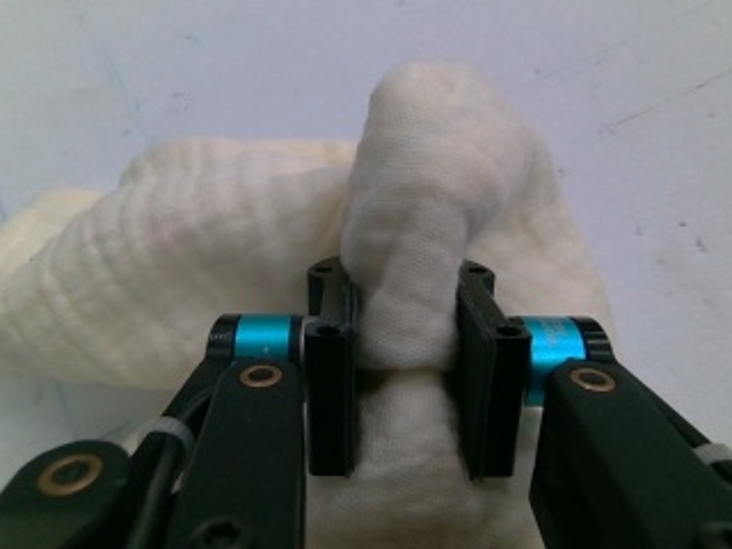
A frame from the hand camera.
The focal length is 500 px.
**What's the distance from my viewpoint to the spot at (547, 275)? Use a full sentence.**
By my estimate, the spot at (547, 275) is 11.9 centimetres from the camera.

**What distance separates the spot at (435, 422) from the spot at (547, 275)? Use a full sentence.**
The distance of the spot at (435, 422) from the spot at (547, 275) is about 5.0 centimetres.

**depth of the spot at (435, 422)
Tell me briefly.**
The depth of the spot at (435, 422) is 8.9 centimetres.

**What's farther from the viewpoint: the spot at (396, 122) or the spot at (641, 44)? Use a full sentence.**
Between the spot at (396, 122) and the spot at (641, 44), the object deeper in the scene is the spot at (641, 44).

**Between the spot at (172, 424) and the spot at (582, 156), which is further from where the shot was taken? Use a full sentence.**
Ranking the spot at (582, 156) and the spot at (172, 424) by depth, the farther comes out as the spot at (582, 156).

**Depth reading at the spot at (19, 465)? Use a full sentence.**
From where the picture was taken, the spot at (19, 465) is about 12.5 centimetres away.

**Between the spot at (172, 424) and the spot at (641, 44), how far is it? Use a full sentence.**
The real-world distance between the spot at (641, 44) and the spot at (172, 424) is approximately 25.5 centimetres.

